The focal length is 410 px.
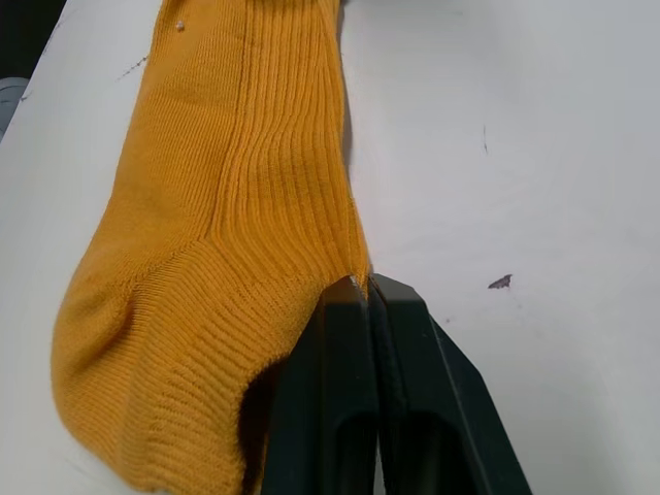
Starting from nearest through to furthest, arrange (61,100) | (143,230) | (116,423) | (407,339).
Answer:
1. (407,339)
2. (116,423)
3. (143,230)
4. (61,100)

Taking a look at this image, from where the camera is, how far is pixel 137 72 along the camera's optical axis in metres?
0.15

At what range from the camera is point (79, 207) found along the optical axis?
4.96 inches

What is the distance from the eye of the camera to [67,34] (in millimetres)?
167

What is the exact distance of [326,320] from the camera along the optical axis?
71mm

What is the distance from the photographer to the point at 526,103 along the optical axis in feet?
0.42

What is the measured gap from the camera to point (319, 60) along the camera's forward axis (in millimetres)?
141

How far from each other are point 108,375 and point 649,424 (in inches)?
4.82

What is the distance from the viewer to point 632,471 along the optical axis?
0.273 ft

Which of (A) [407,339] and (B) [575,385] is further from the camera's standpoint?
(B) [575,385]

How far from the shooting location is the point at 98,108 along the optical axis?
0.476 ft

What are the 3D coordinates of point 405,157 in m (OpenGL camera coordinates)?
(0.023, 0.027, -0.120)

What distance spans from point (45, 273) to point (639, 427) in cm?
15.5

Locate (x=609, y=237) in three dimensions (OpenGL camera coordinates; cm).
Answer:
(7.5, 0.3, -10.5)

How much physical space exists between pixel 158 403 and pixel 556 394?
0.09 m

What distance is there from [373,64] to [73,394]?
0.431 ft

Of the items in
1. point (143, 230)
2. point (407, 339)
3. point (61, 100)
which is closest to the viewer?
point (407, 339)

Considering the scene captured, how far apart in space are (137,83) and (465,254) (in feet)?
0.43

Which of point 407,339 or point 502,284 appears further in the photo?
point 502,284

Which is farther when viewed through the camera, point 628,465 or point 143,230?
point 143,230

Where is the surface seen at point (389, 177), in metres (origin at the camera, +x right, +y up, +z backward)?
(0.017, 0.020, -0.116)

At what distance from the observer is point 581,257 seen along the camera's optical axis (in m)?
0.10

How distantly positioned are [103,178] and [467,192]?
0.11 m
